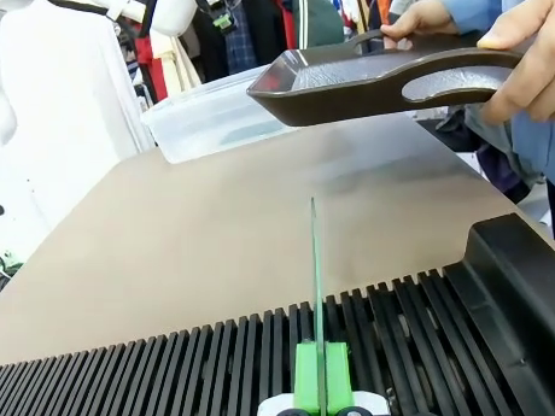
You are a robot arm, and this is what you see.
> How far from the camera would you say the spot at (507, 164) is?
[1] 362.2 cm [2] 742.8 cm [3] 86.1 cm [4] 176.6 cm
4
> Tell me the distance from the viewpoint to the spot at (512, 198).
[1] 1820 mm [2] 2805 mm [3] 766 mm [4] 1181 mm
1
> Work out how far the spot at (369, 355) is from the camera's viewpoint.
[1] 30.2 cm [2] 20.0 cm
2
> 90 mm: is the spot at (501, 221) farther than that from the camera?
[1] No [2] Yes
2
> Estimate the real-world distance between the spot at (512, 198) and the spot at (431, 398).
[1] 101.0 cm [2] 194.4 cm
2
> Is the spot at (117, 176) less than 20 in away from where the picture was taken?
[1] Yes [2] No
2
